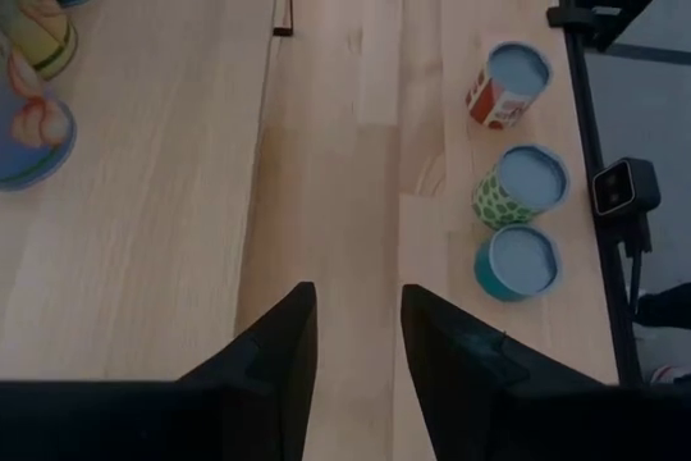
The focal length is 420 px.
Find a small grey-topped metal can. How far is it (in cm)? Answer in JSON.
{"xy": [522, 190], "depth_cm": 35.5}
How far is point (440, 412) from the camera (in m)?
0.08
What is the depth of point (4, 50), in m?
0.19
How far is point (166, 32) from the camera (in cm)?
27.3
